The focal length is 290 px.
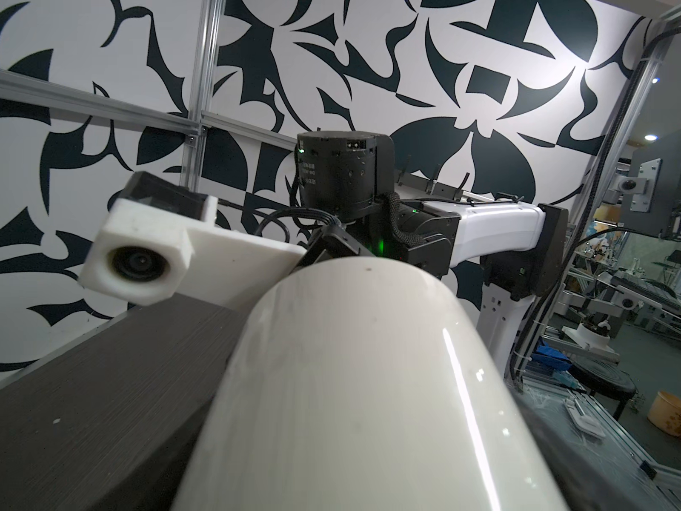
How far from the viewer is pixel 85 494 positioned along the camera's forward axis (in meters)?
0.37

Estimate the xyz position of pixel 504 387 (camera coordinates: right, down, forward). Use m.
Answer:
(0.043, 0.032, 0.072)

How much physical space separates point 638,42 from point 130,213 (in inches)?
39.32

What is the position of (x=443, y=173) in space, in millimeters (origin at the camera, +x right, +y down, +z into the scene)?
(273, -202, 727)

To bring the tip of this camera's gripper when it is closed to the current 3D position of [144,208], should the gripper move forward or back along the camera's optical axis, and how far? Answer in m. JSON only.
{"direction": "forward", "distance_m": 0.026}

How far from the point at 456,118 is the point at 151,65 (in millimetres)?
690

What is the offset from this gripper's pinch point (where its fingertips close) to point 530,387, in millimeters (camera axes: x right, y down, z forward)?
(560, 318, 725)

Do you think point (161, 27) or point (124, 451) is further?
point (161, 27)

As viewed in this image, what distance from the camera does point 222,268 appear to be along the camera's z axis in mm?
143

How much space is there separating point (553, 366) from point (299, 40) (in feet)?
4.06

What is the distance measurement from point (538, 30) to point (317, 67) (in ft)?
1.72

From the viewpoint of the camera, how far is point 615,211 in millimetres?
703

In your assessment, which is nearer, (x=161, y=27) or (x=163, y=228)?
(x=163, y=228)

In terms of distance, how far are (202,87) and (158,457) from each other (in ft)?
2.84

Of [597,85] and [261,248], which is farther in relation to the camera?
[597,85]

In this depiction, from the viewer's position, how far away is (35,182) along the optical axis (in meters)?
0.48

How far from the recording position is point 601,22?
1.939ft

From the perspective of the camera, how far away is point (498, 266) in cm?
39.0

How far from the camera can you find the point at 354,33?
2.218 feet

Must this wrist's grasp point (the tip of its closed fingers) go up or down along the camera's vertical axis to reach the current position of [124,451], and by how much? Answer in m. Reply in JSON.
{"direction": "down", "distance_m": 0.208}

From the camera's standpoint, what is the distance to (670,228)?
0.53m

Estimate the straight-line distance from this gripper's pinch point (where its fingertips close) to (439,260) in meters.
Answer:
0.18

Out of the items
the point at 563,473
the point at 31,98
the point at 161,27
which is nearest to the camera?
the point at 563,473

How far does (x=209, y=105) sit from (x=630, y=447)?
1.37 metres

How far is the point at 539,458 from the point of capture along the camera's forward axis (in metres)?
0.06

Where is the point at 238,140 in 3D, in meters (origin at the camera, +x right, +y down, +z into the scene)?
(-0.274, -0.295, 0.784)

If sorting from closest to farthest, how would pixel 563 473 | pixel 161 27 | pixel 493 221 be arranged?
pixel 563 473 → pixel 493 221 → pixel 161 27
